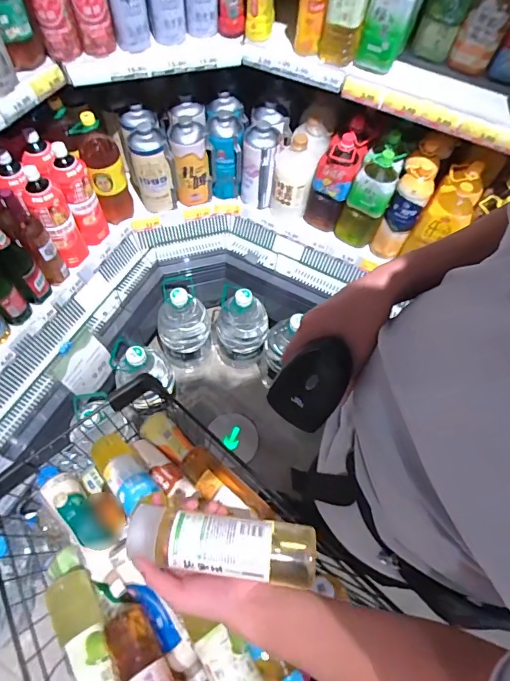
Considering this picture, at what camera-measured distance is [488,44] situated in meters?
0.96

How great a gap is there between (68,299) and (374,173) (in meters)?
0.93

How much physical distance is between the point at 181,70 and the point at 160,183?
12.45 inches

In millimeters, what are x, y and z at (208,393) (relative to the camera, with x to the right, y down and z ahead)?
(-175, 194, 1507)

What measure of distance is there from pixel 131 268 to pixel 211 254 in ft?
0.87

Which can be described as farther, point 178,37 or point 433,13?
point 178,37

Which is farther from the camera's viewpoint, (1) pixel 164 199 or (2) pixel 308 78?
(1) pixel 164 199

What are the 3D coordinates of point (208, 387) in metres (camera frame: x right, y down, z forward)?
(-0.180, 0.176, 1.523)

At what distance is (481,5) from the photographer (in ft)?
2.97

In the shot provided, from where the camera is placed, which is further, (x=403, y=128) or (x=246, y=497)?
(x=403, y=128)

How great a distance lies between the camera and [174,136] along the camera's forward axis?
1.17 meters

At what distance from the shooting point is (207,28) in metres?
1.13

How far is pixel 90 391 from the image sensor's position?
1161 mm

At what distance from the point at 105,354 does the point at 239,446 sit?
1.846 ft

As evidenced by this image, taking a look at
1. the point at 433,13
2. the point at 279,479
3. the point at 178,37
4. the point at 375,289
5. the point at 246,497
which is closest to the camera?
the point at 375,289

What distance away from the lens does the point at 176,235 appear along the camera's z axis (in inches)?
54.63

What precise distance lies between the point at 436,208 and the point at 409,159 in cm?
15.6

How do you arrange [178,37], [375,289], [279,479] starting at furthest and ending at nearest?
[279,479], [178,37], [375,289]

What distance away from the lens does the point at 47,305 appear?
1114mm

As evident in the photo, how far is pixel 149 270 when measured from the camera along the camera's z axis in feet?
4.16

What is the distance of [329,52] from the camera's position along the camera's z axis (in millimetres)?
996

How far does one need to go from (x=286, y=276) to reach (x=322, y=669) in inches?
43.02

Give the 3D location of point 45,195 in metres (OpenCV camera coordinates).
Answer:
(-0.517, -0.358, 0.961)
